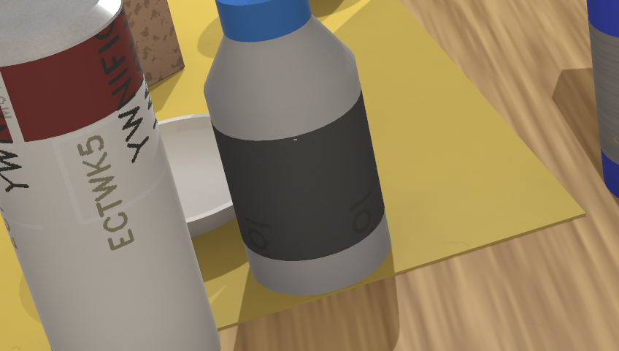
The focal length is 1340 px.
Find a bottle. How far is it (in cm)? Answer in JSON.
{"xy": [295, 148], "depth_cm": 43.6}
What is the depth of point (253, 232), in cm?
46.2
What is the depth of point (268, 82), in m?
0.43
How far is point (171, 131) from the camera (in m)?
0.56
